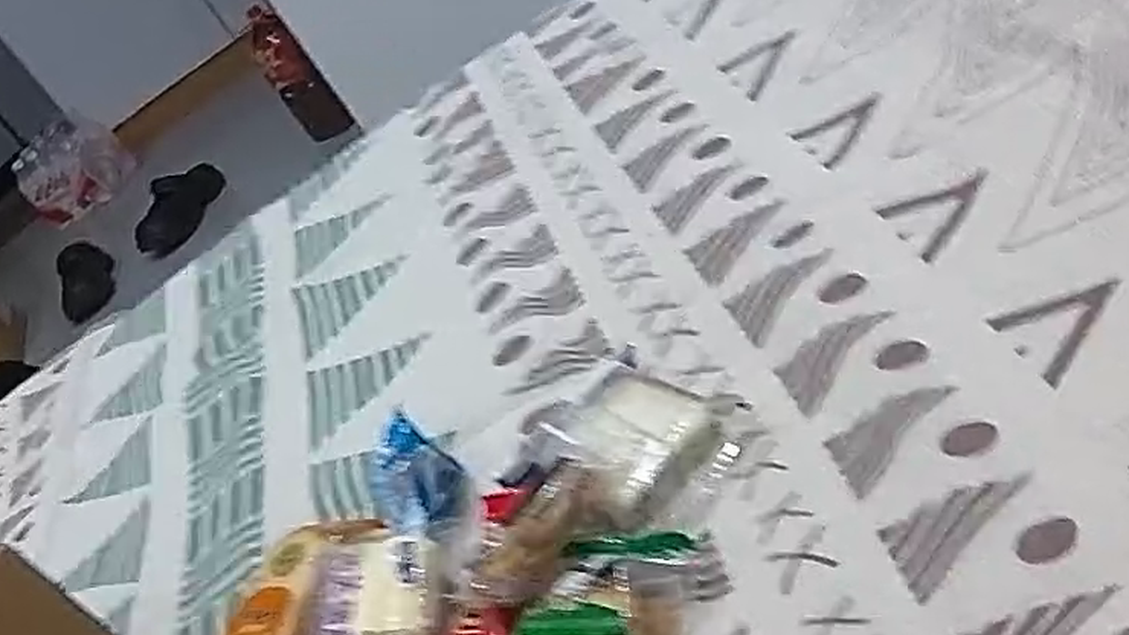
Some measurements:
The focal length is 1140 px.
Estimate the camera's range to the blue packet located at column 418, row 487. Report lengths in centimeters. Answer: 42.2 cm
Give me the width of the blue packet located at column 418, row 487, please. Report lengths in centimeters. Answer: 4.2 cm
